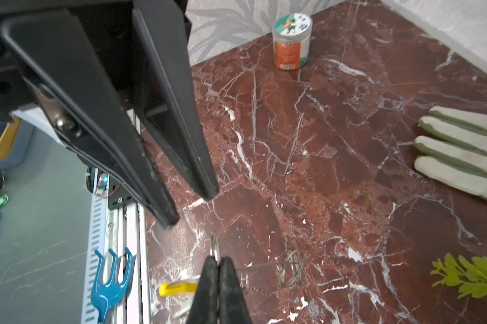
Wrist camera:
### i wonder if the small jar is wider than 100 millimetres
no

### Let me know the depth of the pale glove. (in millimetres) A rough figure will do.
approximately 323 millimetres

